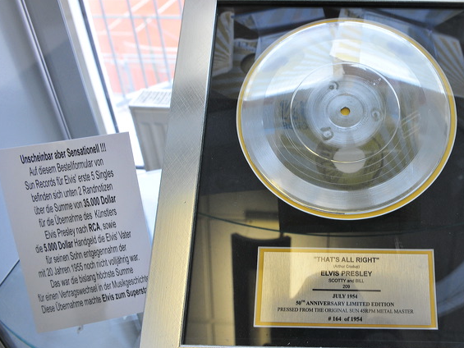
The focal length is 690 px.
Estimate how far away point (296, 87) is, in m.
0.58
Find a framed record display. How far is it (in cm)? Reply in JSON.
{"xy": [346, 194], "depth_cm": 55.8}
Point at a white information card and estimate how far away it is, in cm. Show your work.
Location: (78, 228)
Opposite edges: (60, 141), (96, 320)
Span in pixels = √((96 - 60)² + (320 - 141)²) = 183 px
Actual span ≈ 15.4 cm
Depth = focal length · actual span / span in pixels = 690 · 15.4 / 183 = 58.1 cm
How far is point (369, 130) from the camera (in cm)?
57.5
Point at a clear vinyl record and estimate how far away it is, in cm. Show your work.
Location: (346, 119)
Opposite edges: (237, 111), (454, 125)
Span in pixels = √((454 - 237)² + (125 - 111)²) = 217 px
Actual span ≈ 18.1 cm
Depth = focal length · actual span / span in pixels = 690 · 18.1 / 217 = 57.6 cm
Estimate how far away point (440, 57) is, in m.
0.58
